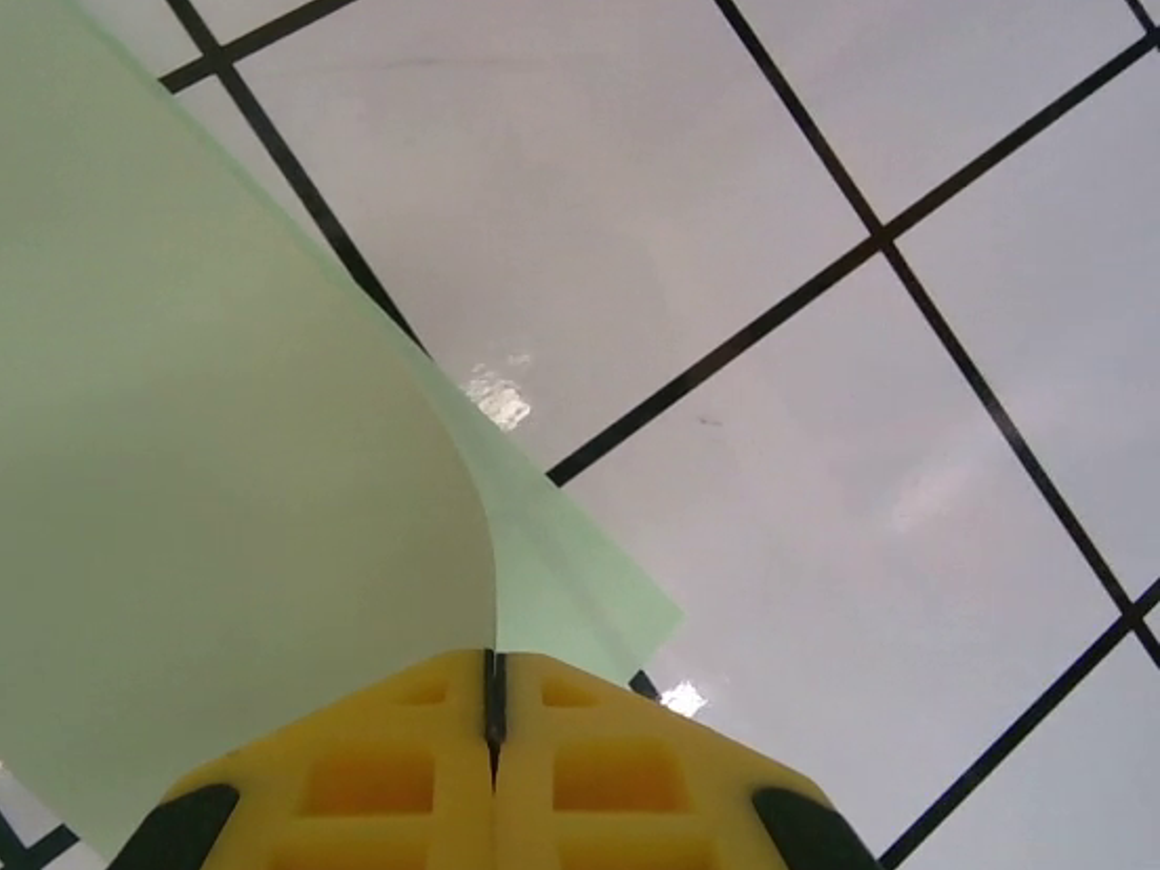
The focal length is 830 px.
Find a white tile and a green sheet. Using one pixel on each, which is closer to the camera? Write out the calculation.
White tile: at (881, 589), depth: about 16.9 cm
Green sheet: at (148, 492), depth: about 14.0 cm
Compare the depths: 14.0 < 16.9
Answer: green sheet
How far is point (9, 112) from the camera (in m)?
0.144
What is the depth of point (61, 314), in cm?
14.1
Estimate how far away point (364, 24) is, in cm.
16.1
